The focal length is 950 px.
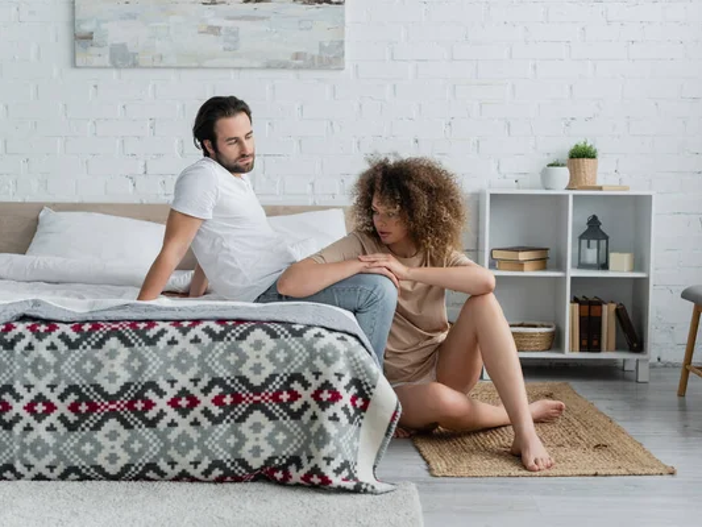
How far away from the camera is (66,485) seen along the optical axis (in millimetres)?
2220

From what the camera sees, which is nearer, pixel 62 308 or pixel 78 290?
pixel 62 308

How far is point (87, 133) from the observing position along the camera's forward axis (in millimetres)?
4245

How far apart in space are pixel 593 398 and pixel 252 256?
1.59 meters

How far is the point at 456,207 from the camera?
2.71m

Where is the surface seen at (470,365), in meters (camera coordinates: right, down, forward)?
(0.34, 0.29, 2.73)

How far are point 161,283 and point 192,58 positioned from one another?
1.84 metres

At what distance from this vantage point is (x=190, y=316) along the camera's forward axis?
88.7 inches

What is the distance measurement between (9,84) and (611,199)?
2.75 metres

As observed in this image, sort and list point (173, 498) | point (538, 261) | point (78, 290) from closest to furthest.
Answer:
1. point (173, 498)
2. point (78, 290)
3. point (538, 261)

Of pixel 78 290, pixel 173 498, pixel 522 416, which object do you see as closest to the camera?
pixel 173 498

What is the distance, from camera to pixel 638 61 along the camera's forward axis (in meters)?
4.23

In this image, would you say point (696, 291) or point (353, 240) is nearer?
point (353, 240)

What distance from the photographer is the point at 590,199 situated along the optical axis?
169 inches

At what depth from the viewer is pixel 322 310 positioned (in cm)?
240

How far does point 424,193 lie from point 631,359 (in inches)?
72.8

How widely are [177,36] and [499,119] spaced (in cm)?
148

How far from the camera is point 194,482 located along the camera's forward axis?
226 cm

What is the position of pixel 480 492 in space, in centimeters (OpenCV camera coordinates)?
(33, 58, 243)

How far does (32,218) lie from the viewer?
4206 mm

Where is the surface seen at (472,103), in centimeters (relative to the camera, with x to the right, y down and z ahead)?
(54, -72, 425)

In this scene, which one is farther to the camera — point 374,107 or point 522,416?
point 374,107

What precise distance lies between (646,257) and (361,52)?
1.53m
